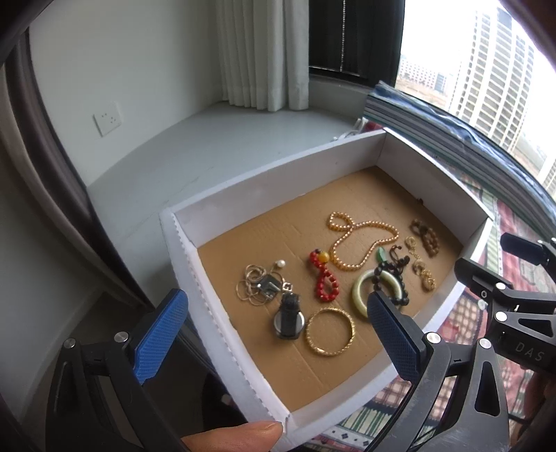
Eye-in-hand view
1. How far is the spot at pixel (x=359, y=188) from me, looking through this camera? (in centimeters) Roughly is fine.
Estimated at 42 centimeters.
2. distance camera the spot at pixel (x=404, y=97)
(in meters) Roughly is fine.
Approximately 0.51 meters.
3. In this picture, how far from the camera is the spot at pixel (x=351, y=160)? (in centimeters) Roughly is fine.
Approximately 41 centimeters.
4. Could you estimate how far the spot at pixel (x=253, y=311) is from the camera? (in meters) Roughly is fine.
The spot at pixel (x=253, y=311) sits about 0.28 meters away.
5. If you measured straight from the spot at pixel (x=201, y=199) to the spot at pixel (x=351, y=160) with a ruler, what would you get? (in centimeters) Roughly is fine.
31 centimeters or so.
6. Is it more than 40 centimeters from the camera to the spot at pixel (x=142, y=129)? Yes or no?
Yes
